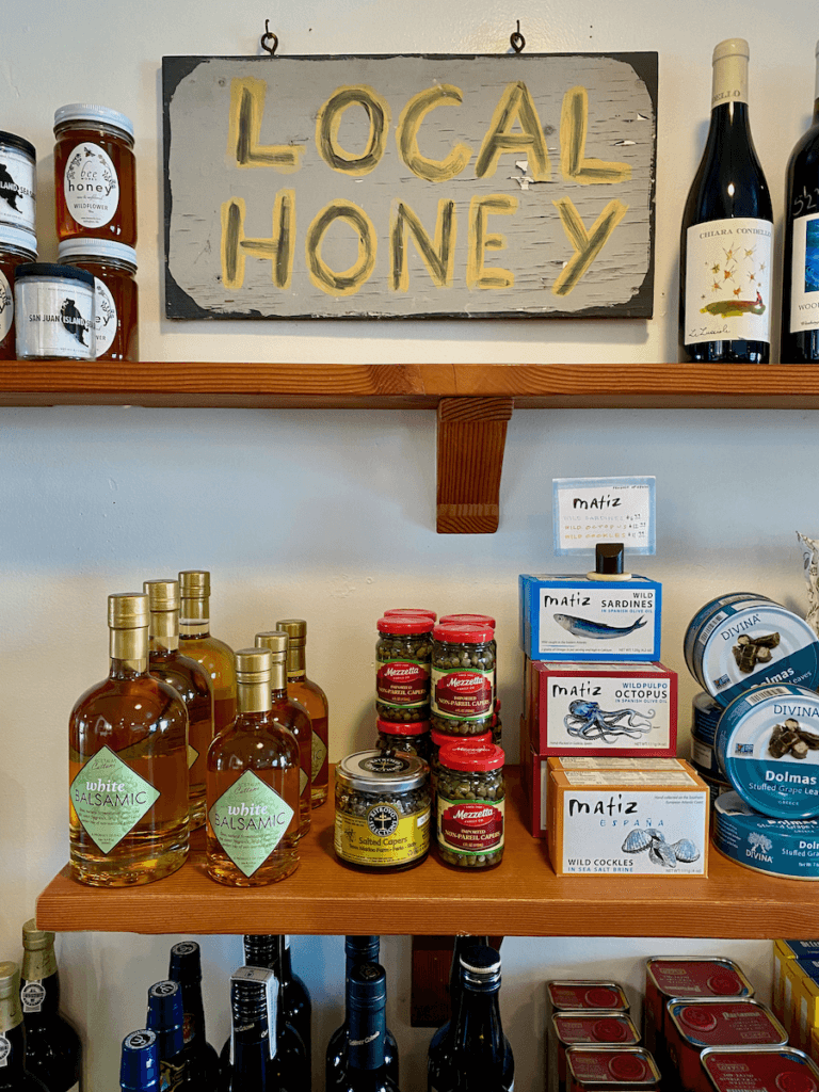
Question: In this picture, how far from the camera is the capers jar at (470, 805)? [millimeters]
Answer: 745 millimeters from the camera.

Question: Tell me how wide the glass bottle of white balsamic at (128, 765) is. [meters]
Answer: I'd say 0.093 meters.

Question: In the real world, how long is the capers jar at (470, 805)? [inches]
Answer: I make the capers jar at (470, 805) about 4.0 inches.

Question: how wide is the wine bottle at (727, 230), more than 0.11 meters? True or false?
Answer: false

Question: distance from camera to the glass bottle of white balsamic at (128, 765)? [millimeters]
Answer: Estimated at 726 millimeters.

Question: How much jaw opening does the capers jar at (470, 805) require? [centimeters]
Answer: Looks like 5.4 centimeters.

